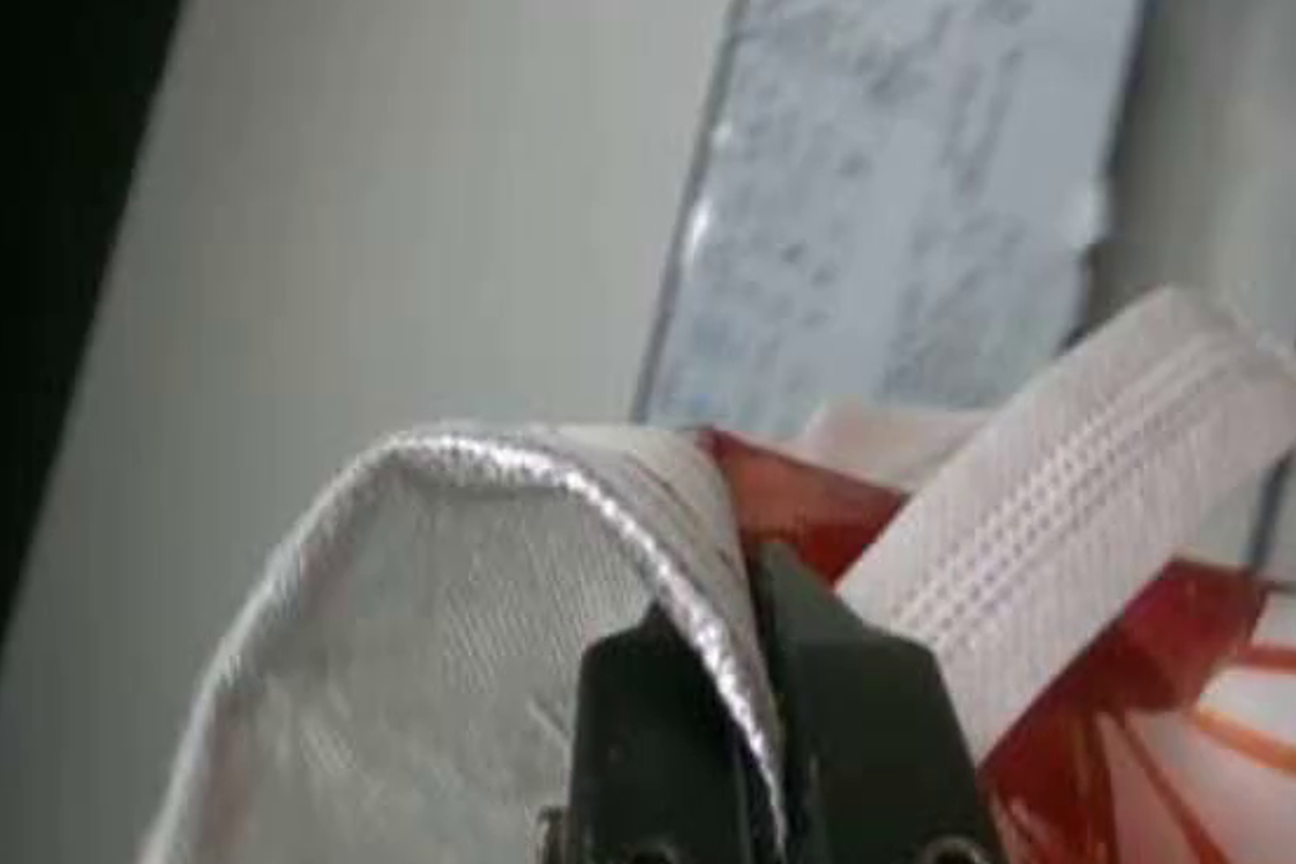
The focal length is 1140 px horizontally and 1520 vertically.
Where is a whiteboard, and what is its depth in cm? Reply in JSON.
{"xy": [931, 43], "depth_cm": 247.4}
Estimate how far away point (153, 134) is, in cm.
262.9
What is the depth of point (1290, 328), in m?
2.57
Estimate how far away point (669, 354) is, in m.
2.48
